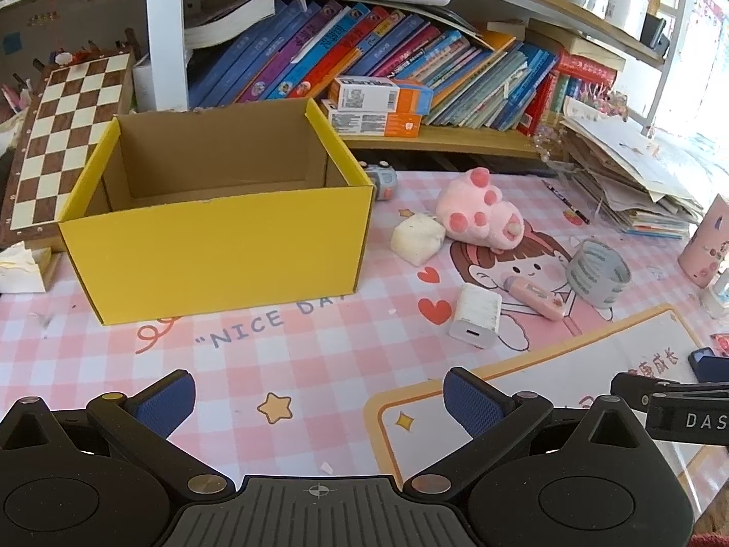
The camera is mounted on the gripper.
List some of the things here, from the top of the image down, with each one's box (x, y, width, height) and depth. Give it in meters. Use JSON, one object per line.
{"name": "book", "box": [200, 0, 86, 108], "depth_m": 0.452}
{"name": "book", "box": [238, 1, 104, 101], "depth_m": 0.446}
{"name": "book", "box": [217, 1, 86, 105], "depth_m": 0.443}
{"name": "book", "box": [266, 3, 103, 96], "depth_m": 0.454}
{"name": "book", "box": [288, 6, 100, 92], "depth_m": 0.489}
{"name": "book", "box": [346, 14, 78, 62], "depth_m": 0.470}
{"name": "book", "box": [526, 19, 100, 53], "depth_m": 0.503}
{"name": "book", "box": [189, 22, 77, 87], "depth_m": 0.483}
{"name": "book", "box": [372, 24, 69, 52], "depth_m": 0.508}
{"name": "book", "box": [491, 43, 67, 87], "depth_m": 0.543}
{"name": "book", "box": [517, 71, 43, 65], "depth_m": 0.611}
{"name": "book", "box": [549, 74, 21, 39], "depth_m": 0.602}
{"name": "yellow cardboard box", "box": [59, 99, 314, 226], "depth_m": 0.250}
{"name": "orange and white box", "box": [322, 99, 100, 39], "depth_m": 0.512}
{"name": "pink plush toy", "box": [436, 167, 88, 83], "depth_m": 0.390}
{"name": "gray tape roll", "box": [566, 239, 65, 69], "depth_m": 0.357}
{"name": "white charger", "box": [448, 284, 54, 65], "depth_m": 0.315}

